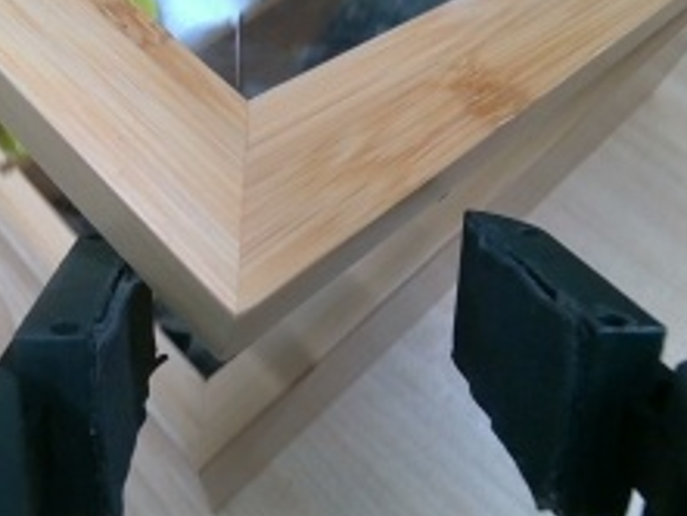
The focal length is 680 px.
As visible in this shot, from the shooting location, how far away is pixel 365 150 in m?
0.096

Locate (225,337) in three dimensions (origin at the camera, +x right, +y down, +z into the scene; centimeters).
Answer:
(-1.4, 1.0, 8.1)

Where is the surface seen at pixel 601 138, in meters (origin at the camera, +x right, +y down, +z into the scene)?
(0.091, -0.043, 0.253)

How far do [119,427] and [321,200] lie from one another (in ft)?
0.124

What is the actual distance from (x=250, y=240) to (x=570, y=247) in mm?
182

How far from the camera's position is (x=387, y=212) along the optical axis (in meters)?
0.092

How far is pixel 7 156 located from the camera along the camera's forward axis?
143 millimetres

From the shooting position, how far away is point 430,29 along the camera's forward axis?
0.126m

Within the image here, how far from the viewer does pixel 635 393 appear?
0.253 feet

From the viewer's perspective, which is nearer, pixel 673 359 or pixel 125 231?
pixel 125 231

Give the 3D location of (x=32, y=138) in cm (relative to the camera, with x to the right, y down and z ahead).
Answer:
(-4.4, -1.7, 9.0)

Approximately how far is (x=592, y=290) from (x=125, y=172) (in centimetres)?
5.8

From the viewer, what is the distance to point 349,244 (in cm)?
8.9

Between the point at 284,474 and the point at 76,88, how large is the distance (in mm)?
137

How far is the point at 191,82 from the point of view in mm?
95

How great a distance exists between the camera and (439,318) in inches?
8.82

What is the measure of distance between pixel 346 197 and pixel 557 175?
0.167 meters

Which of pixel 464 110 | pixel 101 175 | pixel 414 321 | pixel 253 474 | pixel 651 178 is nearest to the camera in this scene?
pixel 101 175

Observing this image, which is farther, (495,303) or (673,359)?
(673,359)

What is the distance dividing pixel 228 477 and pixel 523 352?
0.099 meters

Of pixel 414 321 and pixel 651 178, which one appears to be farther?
pixel 651 178

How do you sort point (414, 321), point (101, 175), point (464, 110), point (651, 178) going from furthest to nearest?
point (651, 178), point (414, 321), point (464, 110), point (101, 175)

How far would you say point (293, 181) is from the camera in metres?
0.090
